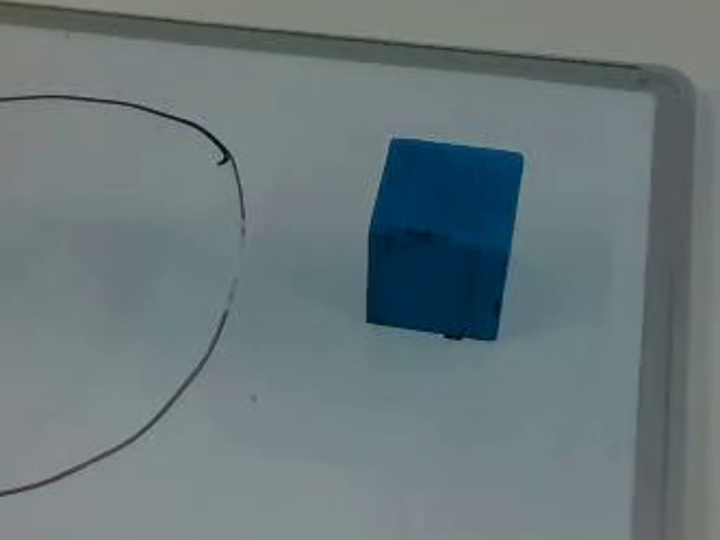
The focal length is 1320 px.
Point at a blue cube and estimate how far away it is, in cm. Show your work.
Location: (441, 228)
Endpoints: (427, 331), (453, 147)
Size in the image = sqrt((453 - 427)**2 + (331 - 147)**2) = 186 px
Physical size ~ 6.9 cm
Depth = focal length * physical size / size in the image = 1320 * 6.9 / 186 = 49.0 cm
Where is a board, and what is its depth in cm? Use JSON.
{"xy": [61, 278], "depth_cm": 51.3}
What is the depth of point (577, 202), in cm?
54.2
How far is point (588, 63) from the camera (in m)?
0.600
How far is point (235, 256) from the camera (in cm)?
52.1
